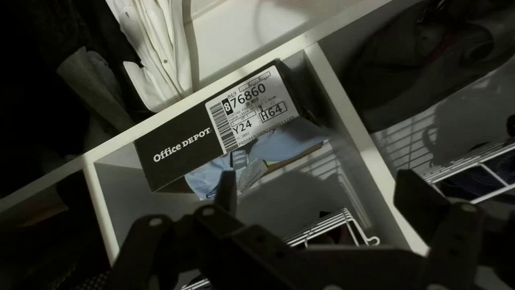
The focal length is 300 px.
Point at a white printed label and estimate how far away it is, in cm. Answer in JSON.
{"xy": [254, 107], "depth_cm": 35.7}
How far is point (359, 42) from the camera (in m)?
0.413
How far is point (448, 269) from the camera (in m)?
0.077
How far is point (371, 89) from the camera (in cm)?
44.0
